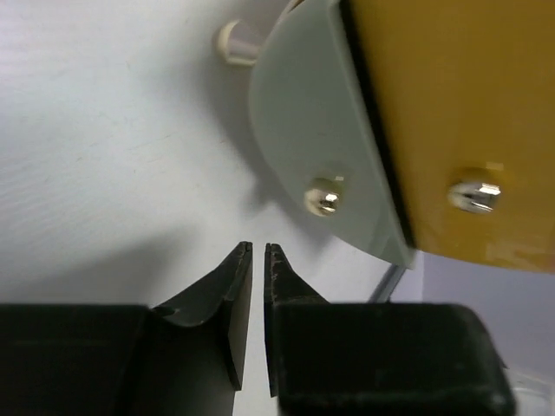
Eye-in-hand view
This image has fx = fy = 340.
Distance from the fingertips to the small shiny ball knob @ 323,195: 54 mm.
